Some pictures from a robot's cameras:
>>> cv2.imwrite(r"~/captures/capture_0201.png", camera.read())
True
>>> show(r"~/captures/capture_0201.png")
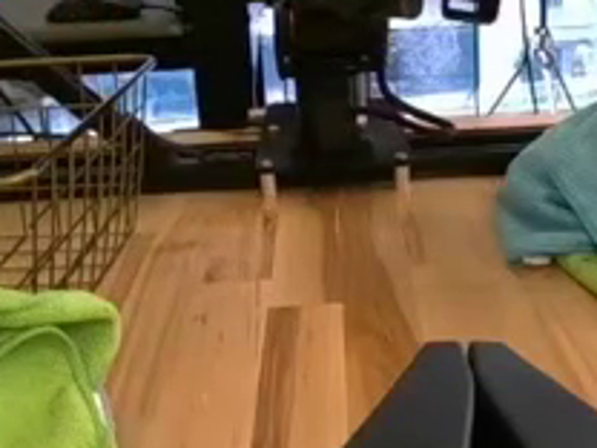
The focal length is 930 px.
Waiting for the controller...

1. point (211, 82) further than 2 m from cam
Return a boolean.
False
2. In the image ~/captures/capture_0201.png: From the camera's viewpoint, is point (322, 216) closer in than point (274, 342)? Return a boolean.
False
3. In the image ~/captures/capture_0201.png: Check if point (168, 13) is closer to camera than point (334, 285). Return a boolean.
False
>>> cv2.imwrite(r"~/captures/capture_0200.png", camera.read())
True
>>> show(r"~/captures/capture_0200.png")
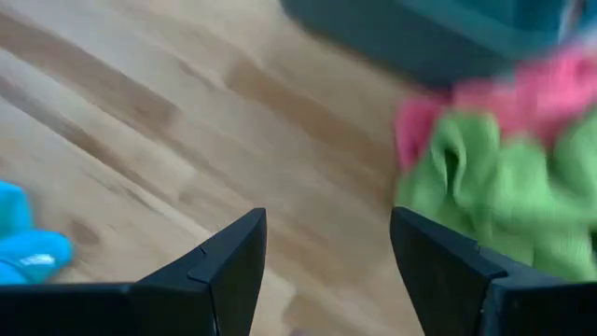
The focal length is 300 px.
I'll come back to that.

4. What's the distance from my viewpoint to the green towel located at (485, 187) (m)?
0.234 m
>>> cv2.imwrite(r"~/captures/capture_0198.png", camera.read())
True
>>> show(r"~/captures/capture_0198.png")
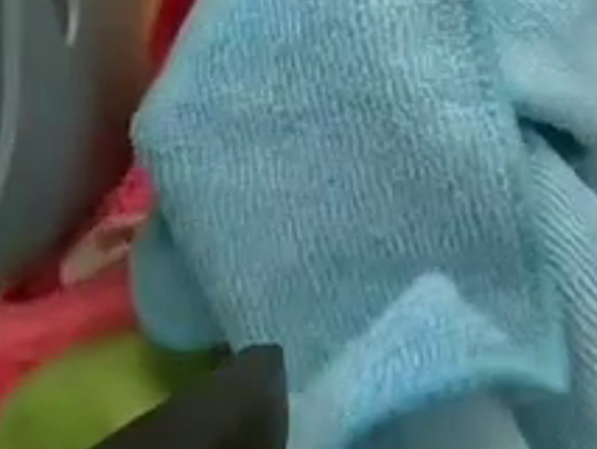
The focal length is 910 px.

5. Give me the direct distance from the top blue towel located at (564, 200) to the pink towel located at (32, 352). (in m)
0.141 m
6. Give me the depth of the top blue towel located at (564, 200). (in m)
0.178 m
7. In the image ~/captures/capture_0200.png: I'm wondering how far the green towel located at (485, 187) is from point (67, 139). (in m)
0.395 m
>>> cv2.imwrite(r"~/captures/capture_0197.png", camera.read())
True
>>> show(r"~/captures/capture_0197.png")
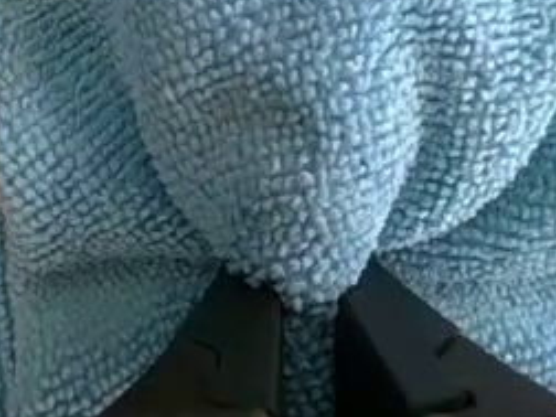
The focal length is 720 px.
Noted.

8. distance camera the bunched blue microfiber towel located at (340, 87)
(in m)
0.085 m
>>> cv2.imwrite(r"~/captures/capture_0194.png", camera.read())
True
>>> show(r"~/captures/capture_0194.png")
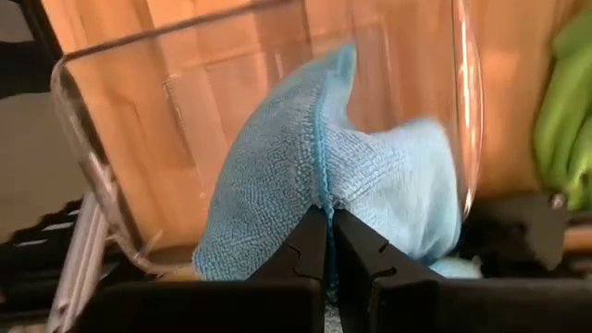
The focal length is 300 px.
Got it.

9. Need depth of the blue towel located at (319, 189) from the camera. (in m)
0.100 m
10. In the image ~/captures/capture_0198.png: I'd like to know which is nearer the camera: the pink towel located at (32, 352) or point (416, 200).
Point (416, 200)
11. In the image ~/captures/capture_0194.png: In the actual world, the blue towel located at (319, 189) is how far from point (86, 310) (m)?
0.072 m
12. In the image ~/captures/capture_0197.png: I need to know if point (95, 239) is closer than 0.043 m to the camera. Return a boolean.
False
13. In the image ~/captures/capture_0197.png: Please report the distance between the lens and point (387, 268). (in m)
0.101 m
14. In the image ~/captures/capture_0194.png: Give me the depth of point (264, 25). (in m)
0.252 m
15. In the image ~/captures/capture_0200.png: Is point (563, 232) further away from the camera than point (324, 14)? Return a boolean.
False
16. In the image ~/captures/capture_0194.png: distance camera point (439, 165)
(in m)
0.133 m
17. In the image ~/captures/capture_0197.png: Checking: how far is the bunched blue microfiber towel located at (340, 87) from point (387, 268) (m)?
0.029 m
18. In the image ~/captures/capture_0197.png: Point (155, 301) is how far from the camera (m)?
0.097 m
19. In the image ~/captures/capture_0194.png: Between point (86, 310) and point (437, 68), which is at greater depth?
Point (437, 68)
